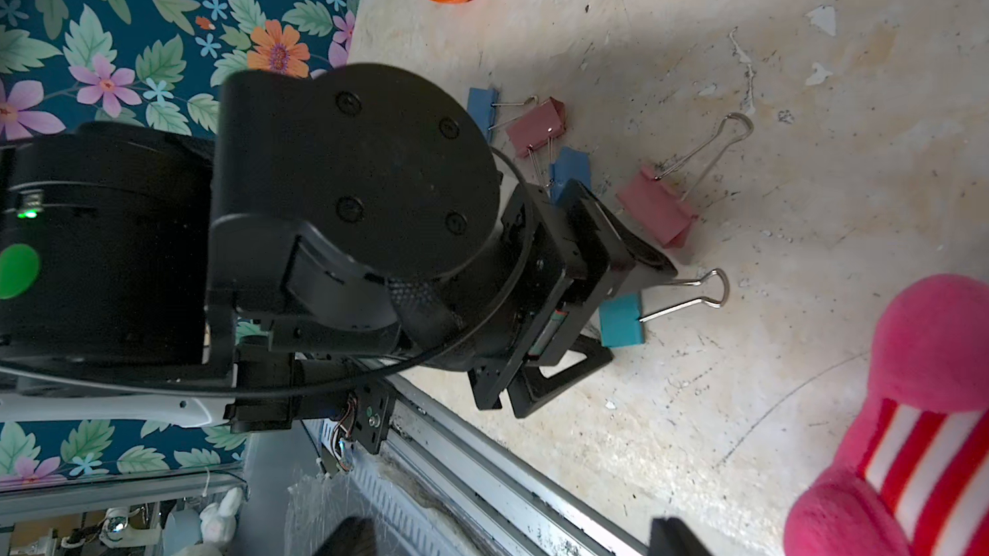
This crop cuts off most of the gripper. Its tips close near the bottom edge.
left or right to line up w/ the pink plush toy seen at (963, 501)? Answer in JSON. -> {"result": "right"}
how far in front of the tool tip is the pink plush toy seen at (963, 501), along the approach
I need it in centimeters. A rough figure will do. Answer in JSON. -> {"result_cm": 3}
